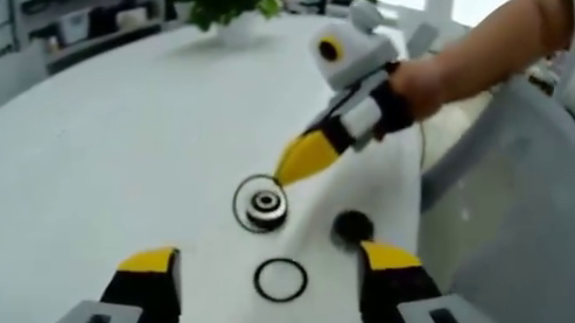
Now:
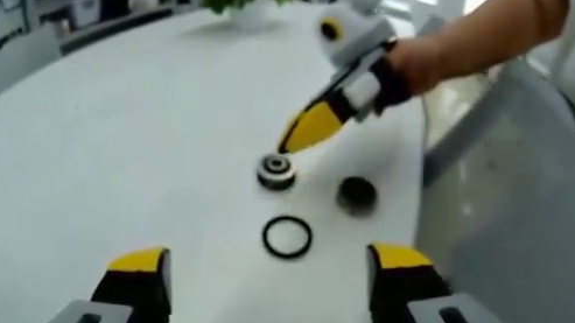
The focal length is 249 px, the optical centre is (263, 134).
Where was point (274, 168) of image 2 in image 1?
[264, 206]
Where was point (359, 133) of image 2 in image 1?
[357, 162]
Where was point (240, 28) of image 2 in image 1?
[227, 45]
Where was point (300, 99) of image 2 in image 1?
[295, 122]
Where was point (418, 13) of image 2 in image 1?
[406, 20]
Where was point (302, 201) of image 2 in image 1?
[295, 240]
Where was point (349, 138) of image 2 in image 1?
[345, 168]
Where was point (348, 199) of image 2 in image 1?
[343, 237]
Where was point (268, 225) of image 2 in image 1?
[260, 268]
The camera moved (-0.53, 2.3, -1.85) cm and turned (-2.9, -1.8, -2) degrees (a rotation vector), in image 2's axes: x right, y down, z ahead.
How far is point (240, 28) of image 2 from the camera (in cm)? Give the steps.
Same point in image 1: (227, 45)
Lens distortion: too large to triangulate
Estimated depth: about 83.9 cm
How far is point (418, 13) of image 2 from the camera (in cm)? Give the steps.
Same point in image 1: (406, 20)
Lens distortion: too large to triangulate
Estimated depth: about 377.1 cm
